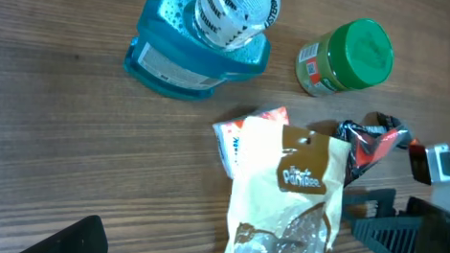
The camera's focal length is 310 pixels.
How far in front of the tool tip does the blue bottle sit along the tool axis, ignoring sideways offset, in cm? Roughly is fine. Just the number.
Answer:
9
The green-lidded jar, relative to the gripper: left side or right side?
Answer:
right
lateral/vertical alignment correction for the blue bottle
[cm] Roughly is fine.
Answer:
left 3 / up 4
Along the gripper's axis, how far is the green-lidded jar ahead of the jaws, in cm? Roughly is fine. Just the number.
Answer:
21
